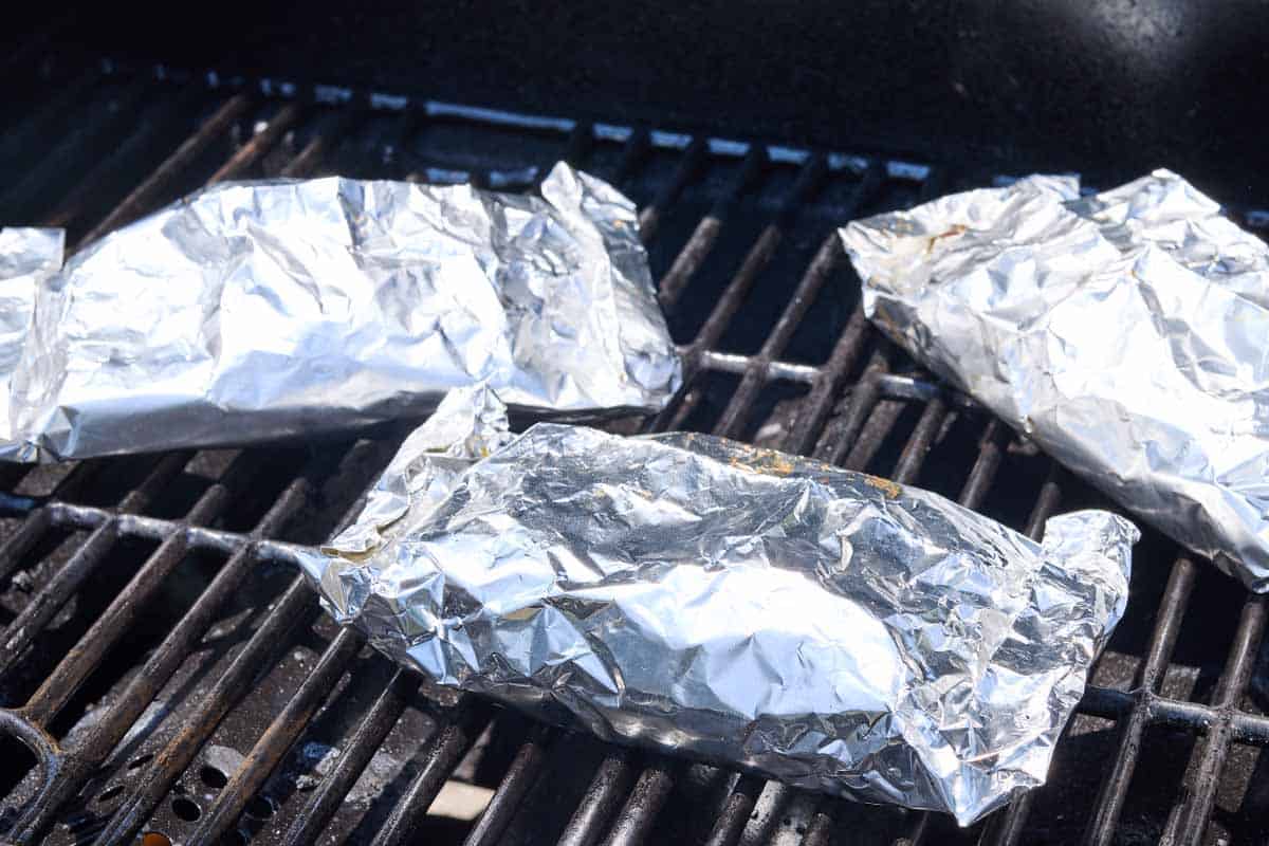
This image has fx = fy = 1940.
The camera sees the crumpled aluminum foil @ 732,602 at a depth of 56.2 centimeters.
